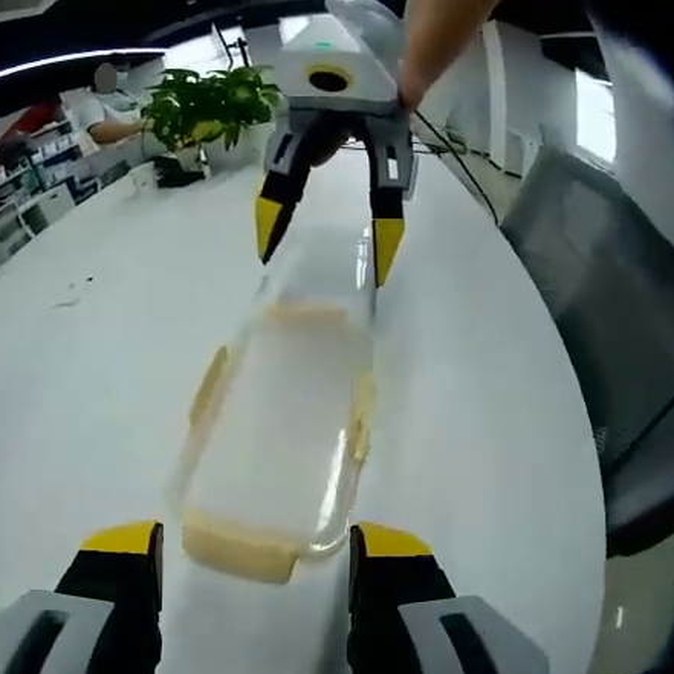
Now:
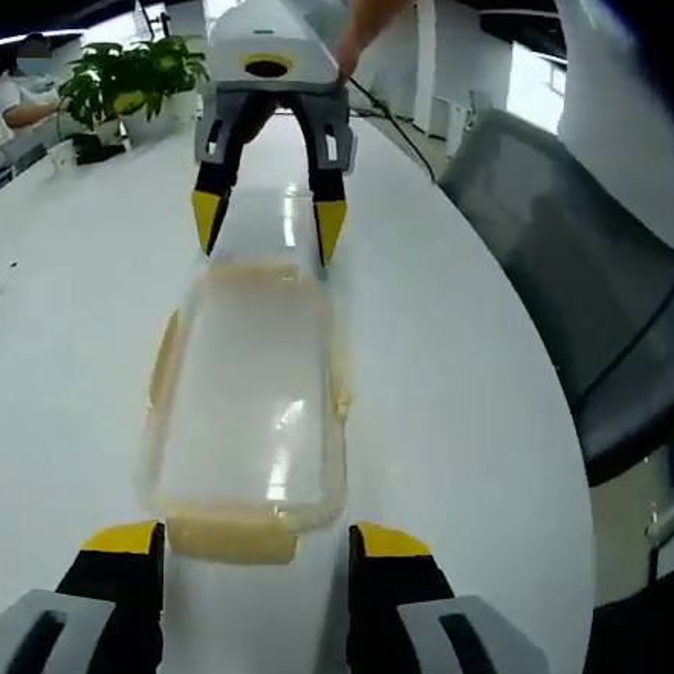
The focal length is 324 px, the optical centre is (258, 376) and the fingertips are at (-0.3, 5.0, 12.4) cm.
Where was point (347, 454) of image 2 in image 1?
[357, 498]
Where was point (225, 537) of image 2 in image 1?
[232, 552]
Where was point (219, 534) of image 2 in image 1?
[227, 548]
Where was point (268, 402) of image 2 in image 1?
[297, 442]
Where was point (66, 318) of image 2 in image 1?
[131, 337]
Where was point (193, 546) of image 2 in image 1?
[205, 557]
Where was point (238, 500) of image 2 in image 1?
[255, 523]
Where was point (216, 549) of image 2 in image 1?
[224, 562]
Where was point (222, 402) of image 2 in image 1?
[257, 435]
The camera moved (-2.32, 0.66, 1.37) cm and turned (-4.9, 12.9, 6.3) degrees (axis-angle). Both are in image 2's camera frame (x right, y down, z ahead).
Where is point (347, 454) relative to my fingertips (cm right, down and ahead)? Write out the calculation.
Same point in image 1: (357, 498)
Lens distortion: too large to triangulate
Depth by eye ≈ 17.0 cm
Right of the camera ≈ 4.9 cm
Down from the camera ≈ 4.3 cm
From the fingertips = (right, down, depth) - fingertips = (4.9, 4.3, 17.0) - (-0.3, 5.0, 12.4) = (5.2, -0.7, 4.6) cm
Is that point where the fingertips would close? no
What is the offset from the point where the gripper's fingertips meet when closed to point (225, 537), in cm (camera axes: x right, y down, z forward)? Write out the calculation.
Same point in image 1: (232, 552)
Lens distortion: large, but it mostly cancels out here
Without the rotation = (232, 552) rotated by (4.9, -12.9, -6.3) degrees = (177, 529)
Parallax in x = 177 - 225 = -48 px
Pixels from centre = 177 - 258 = -81 px
Depth = (focal length · move right - pixels from centre · move ahead) / parallax = (324 · (-2.32) - (-81) · 1.37) / (-48) = (-751.68 - (-110.97)) / (-48) = -640.71 / (-48) = 13.3 cm
Right of the camera ≈ -1.5 cm
Down from the camera ≈ 7.2 cm
From the fingertips = (right, down, depth) - fingertips = (-1.5, 7.2, 13.3) - (-0.3, 5.0, 12.4) = (-1.2, 2.2, 0.9) cm
Is that point where the fingertips would close? no
